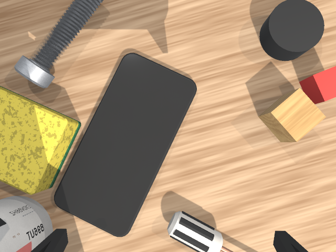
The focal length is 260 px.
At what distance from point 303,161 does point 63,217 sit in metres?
0.226

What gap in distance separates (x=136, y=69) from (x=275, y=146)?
0.146 m

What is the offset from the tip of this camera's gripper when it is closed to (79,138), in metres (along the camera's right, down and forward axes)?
(-0.085, -0.035, 0.131)

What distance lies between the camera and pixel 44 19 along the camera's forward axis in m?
0.251

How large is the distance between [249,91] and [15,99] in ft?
0.668

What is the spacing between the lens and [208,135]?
24.0 centimetres

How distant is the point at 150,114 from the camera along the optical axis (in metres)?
0.234

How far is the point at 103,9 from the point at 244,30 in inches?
5.37

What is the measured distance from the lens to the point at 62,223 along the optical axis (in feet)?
0.778

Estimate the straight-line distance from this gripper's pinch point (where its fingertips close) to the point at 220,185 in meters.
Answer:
0.134

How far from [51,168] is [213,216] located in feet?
0.486

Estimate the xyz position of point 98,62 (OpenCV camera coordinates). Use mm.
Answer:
(-67, -60, 247)

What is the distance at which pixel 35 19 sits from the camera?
25.1 centimetres

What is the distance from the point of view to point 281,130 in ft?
0.713

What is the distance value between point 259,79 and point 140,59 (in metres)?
0.113

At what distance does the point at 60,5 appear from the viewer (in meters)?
0.251

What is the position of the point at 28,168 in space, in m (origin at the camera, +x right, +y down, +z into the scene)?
(-0.112, 0.034, 0.207)

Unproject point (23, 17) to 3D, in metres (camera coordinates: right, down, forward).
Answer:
(-0.141, -0.106, 0.251)

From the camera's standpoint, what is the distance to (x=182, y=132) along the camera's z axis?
0.789 ft

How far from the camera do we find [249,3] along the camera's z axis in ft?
0.812

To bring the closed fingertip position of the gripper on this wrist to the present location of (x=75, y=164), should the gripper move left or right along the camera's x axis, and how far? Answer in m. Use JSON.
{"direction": "left", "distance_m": 0.084}
